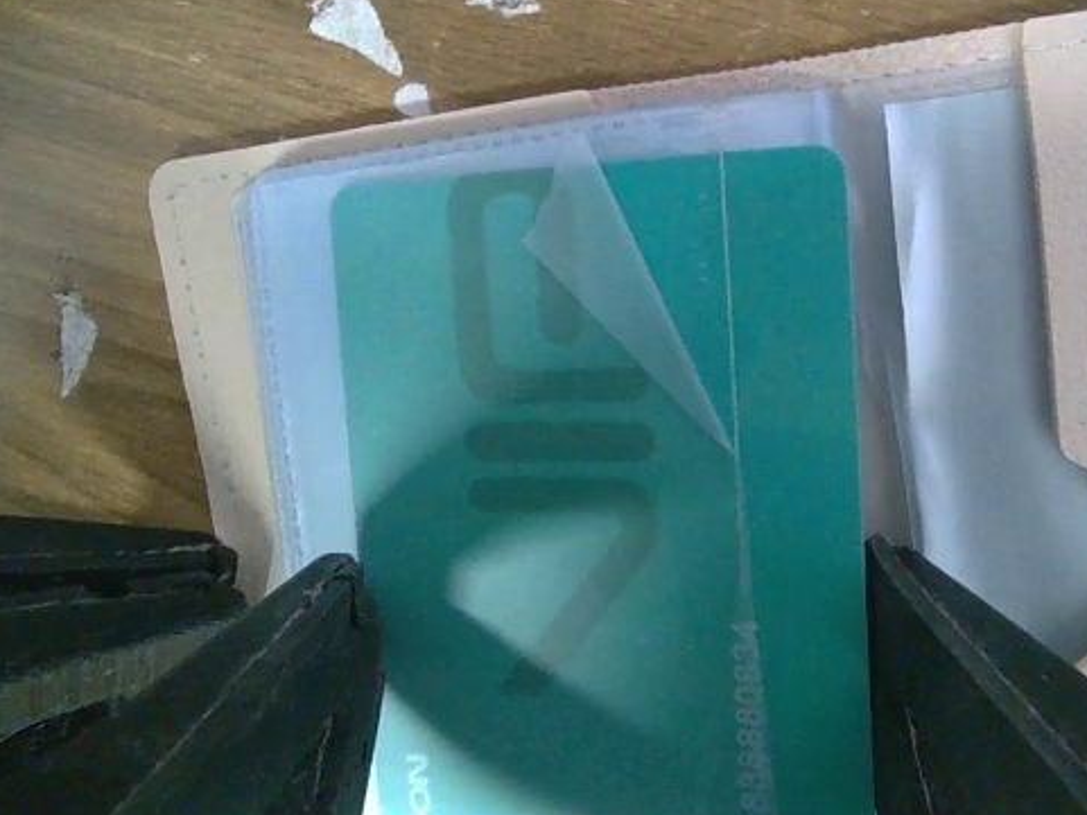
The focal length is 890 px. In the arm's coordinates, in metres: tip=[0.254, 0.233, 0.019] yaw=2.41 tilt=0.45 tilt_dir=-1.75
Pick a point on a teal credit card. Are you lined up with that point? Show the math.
Teal credit card: pixel (599, 357)
Where the gripper would land: (615, 602)
Gap right in the picture ≈ 0.000 m
Gap up in the picture ≈ 0.027 m
Picture right, in the arm's axes = (cos(yaw), sin(yaw)) = (cos(2.41), sin(2.41)) = (-0.744, 0.668)
Picture up, in the arm's axes = (-sin(yaw), cos(yaw)) = (-0.668, -0.744)
Move = gap right × picture right + gap up × picture up = 0.000 × (-0.744, 0.668) + 0.027 × (-0.668, -0.744) = (-0.018, -0.020) m
New position = tip + move = (0.254, 0.233) + (-0.018, -0.020) = (0.236, 0.213) m
Length of the move = √((-0.018)² + (-0.020)²) = 0.027 m
Lined up (within 0.02 m)? 0.027 ≥ 0.02, so no
